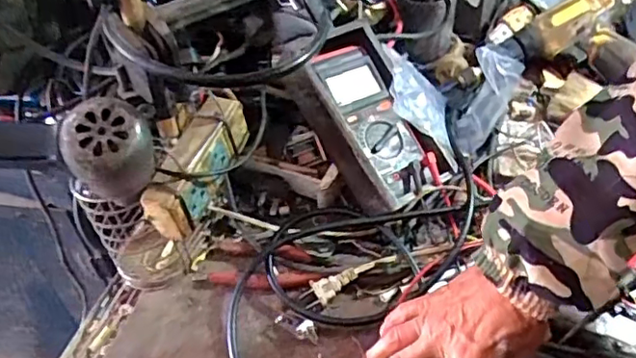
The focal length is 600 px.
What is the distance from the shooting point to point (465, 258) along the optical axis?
0.595 meters

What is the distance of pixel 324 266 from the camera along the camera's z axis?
1.968ft

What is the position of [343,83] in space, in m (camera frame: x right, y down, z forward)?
(0.029, -0.108, 0.676)

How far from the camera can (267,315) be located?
0.577m

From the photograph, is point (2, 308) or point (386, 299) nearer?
point (386, 299)

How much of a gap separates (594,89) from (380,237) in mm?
337

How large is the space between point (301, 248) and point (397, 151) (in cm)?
14.9

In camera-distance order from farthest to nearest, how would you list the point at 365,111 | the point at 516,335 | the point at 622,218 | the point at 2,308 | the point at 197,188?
the point at 2,308, the point at 365,111, the point at 197,188, the point at 516,335, the point at 622,218

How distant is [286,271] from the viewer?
1.949ft

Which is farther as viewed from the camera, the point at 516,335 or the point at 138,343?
the point at 138,343

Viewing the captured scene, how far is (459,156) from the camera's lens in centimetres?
67.2

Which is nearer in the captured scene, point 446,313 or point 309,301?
point 446,313

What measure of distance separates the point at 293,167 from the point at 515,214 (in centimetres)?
28.2

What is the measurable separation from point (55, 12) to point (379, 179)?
458 mm

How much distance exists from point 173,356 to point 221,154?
19.0 cm

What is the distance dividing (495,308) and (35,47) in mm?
554

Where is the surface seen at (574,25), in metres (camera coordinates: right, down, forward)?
(0.324, -0.194, 0.759)

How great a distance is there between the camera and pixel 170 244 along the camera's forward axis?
1.901 feet

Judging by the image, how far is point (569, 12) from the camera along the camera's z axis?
76.2 cm

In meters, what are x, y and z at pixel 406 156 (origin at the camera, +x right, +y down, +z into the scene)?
(0.095, -0.024, 0.645)

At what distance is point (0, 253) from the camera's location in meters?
0.888

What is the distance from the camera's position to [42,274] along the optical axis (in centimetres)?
90.8

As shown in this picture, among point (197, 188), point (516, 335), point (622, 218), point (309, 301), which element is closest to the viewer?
point (622, 218)
